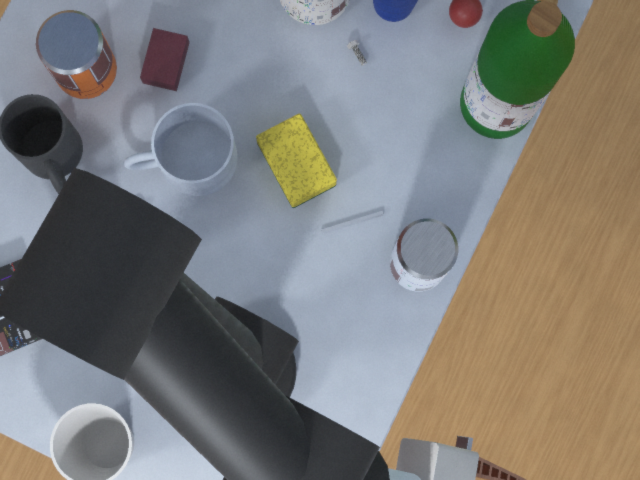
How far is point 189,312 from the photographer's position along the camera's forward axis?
33.13 inches

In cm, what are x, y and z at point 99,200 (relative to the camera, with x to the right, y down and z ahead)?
(-13.7, -2.5, 78.5)

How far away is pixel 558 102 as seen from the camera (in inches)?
89.54

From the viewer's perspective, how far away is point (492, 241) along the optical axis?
7.331ft

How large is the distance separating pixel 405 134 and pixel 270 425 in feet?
2.12

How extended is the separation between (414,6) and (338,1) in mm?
96

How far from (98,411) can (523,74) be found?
0.57 metres

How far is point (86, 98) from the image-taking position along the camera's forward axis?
1480mm

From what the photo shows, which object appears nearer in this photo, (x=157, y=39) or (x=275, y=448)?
(x=275, y=448)

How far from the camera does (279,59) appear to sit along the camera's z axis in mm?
1496

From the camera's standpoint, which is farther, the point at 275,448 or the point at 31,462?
the point at 31,462

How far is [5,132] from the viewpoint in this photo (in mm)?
1391

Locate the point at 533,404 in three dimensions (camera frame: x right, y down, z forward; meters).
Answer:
(0.371, 0.286, 2.191)

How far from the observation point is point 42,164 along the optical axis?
1393mm

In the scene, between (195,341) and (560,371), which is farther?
(560,371)

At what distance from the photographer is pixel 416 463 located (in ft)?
3.52

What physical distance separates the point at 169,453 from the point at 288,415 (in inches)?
20.96
